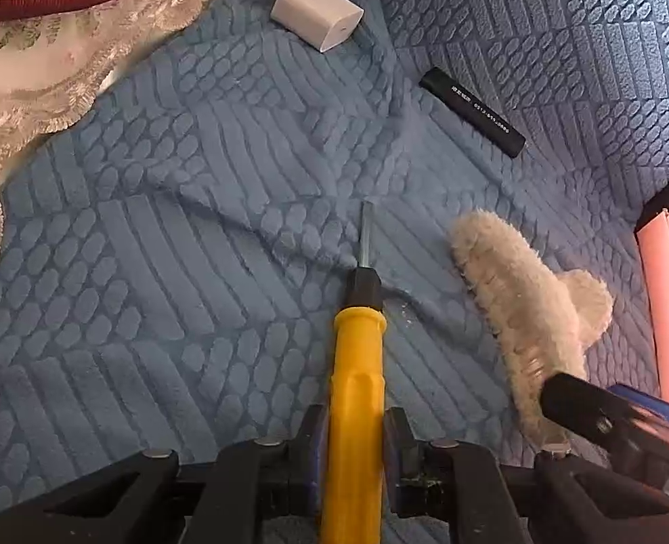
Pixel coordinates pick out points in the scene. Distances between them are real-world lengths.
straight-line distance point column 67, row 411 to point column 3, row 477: 33 mm
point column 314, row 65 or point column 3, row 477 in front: point column 3, row 477
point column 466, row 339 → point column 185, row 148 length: 158 mm
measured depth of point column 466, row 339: 233 mm
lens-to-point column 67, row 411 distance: 150 mm
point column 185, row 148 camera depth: 223 mm
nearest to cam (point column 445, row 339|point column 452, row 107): point column 445, row 339
